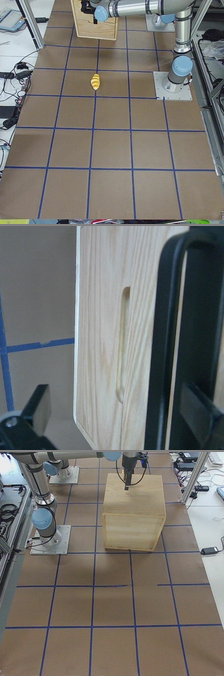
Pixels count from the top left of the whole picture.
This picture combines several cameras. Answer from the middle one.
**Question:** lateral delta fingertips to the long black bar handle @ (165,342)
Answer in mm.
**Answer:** The lateral offset of the long black bar handle @ (165,342) from the gripper fingertips is 28 millimeters right.

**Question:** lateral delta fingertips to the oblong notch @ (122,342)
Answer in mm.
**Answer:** The lateral offset of the oblong notch @ (122,342) from the gripper fingertips is 12 millimeters right.

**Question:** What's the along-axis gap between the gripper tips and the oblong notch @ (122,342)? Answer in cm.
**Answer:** Along the gripper's pointing direction, the oblong notch @ (122,342) lies ahead of the fingertips by 7.8 centimeters.

